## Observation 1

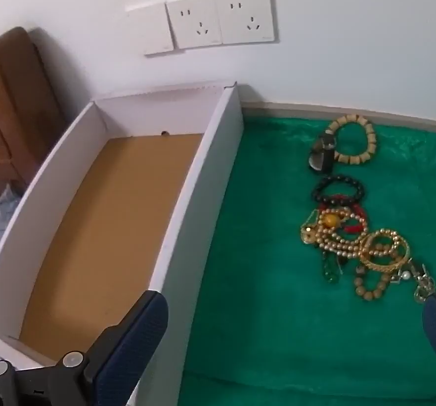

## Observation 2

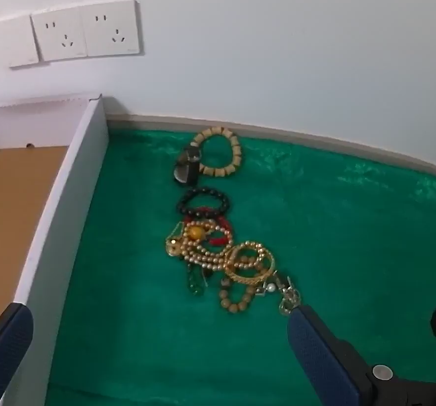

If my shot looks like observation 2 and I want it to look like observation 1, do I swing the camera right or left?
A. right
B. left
B
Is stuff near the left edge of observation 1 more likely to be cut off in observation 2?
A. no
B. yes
B
